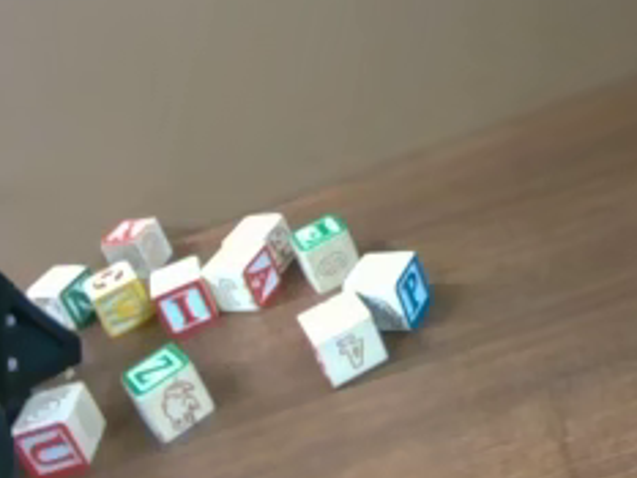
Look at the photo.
- greater camera distance (the point at (583, 454), the point at (146, 17)): point at (146, 17)
- the point at (39, 233) depth (from camera) (metres): 0.660
- the point at (534, 113)/the point at (75, 416) farther from lens: point at (534, 113)
- true distance the point at (534, 113) to the cubes at (233, 269) (metres): 0.252
- the point at (47, 20) vs the point at (411, 260) farther: point at (47, 20)
